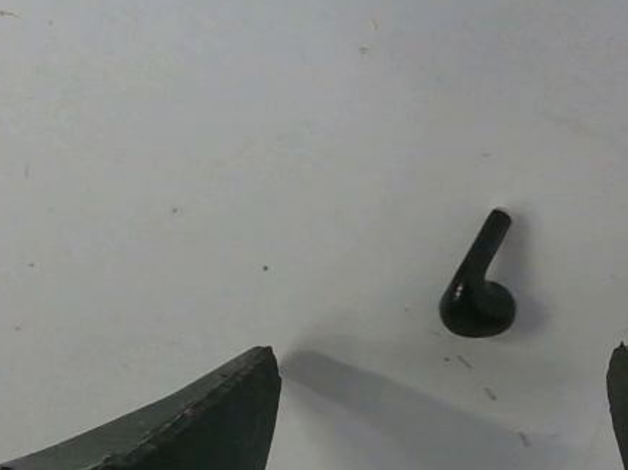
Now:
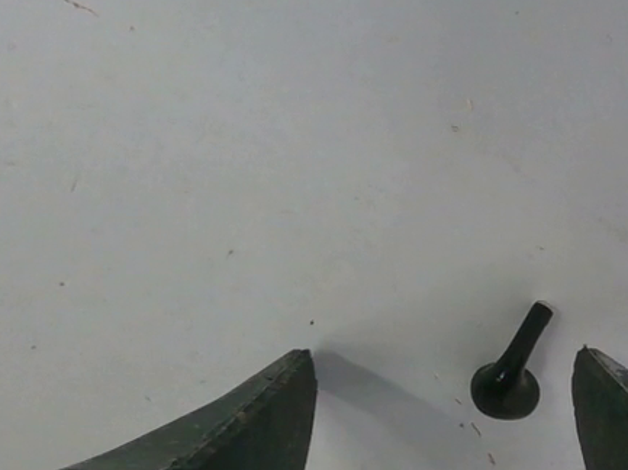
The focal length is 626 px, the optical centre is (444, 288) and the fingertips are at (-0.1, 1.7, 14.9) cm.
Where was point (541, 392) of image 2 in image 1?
[519, 304]
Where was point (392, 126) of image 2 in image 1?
[302, 61]
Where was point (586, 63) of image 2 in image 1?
out of view
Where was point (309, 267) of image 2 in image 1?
[251, 213]
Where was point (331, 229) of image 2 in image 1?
[264, 172]
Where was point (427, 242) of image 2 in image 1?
[363, 169]
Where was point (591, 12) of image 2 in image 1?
out of view
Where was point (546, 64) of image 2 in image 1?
out of view
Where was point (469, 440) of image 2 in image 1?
[459, 375]
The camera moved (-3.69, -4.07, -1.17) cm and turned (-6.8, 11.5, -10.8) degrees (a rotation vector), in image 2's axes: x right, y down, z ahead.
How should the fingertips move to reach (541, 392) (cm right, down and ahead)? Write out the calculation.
Match in image 1: (519, 304)
Lens distortion: small
With the camera's turn undone = (519, 304) rotated by (6.8, -11.5, 10.8) degrees = (396, 232)
Disparity in y = 232 - 392 = -160 px
Pixels from centre = 232 - 288 = -56 px
Depth = (focal length × move down - pixels from centre × move ahead) / disparity = (626 × (-4.07) - (-56) × (-1.17)) / (-160) = (-2547.82 - 65.52) / (-160) = -2613.34 / (-160) = 16.3 cm
Right of the camera = (x - centre x) × depth / focal length = (541 - 444) × 16.3 / 626 = 2.5 cm
Down from the camera = (y - centre y) × depth / focal length = (392 - 288) × 16.3 / 626 = 2.7 cm
Offset = (right, down, depth) - fingertips = (2.5, 2.7, 16.3) - (-0.1, 1.7, 14.9) = (2.6, 1.0, 1.4) cm
Between the fingers? maybe
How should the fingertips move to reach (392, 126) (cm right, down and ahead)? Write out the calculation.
Match in image 1: (302, 61)
Lens distortion: small
With the camera's turn undone = (302, 61) rotated by (6.8, -11.5, 10.8) degrees = (210, -84)
Disparity in y = -84 - 126 = -210 px
Pixels from centre = -84 - 288 = -372 px
Depth = (focal length × move down - pixels from centre × move ahead) / disparity = (626 × (-4.07) - (-372) × (-1.17)) / (-210) = (-2547.82 - 435.24) / (-210) = -2983.06 / (-210) = 14.2 cm
Right of the camera = (x - centre x) × depth / focal length = (392 - 444) × 14.2 / 626 = -1.2 cm
Down from the camera = (y - centre y) × depth / focal length = (126 - 288) × 14.2 / 626 = -3.7 cm
Offset = (right, down, depth) - fingertips = (-1.2, -3.7, 14.2) - (-0.1, 1.7, 14.9) = (-1.1, -5.4, -0.7) cm
Between the fingers? no
